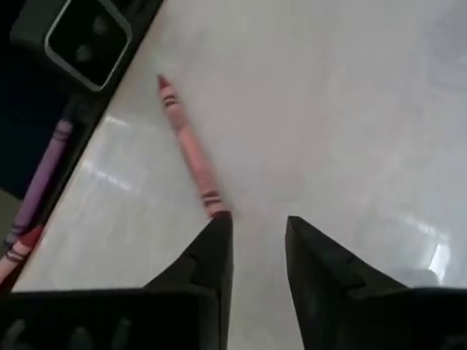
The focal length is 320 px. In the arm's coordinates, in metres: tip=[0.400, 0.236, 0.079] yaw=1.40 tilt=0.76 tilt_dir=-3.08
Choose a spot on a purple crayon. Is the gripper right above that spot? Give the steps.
Purple crayon: pixel (43, 175)
Going straight down, the gripper lands at: (275, 254)
Offset right in the image ≈ -0.134 m
Offset up in the image ≈ 0.048 m
Image right, in the arm's axes = (cos(yaw), sin(yaw)) = (cos(1.40), sin(1.40)) = (0.170, 0.985)
Image up, in the arm's axes = (-sin(yaw), cos(yaw)) = (-0.985, 0.170)
Move = offset right × image right + offset up × image up = -0.134 × (0.170, 0.985) + 0.048 × (-0.985, 0.170) = (-0.070, -0.124) m
Target = tip + move = (0.400, 0.236) + (-0.070, -0.124) = (0.330, 0.112) m
Length of the move = √((-0.070)² + (-0.124)²) = 0.142 m
Lined up (within 0.02 m)? 0.142 ≥ 0.02, so no
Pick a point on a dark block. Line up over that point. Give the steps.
Dark block: pixel (87, 34)
Going straight down, the gripper lands at: (275, 254)
Offset right in the image ≈ -0.089 m
Offset up in the image ≈ 0.109 m
Image right, in the arm's axes = (cos(yaw), sin(yaw)) = (cos(1.40), sin(1.40)) = (0.170, 0.985)
Image up, in the arm's axes = (-sin(yaw), cos(yaw)) = (-0.985, 0.170)
Move = offset right × image right + offset up × image up = -0.089 × (0.170, 0.985) + 0.109 × (-0.985, 0.170) = (-0.122, -0.069) m
Target = tip + move = (0.400, 0.236) + (-0.122, -0.069) = (0.278, 0.167) m
Length of the move = √((-0.122)² + (-0.069)²) = 0.140 m
Lined up before the move (within 0.02 m)? 0.140 ≥ 0.02, so no
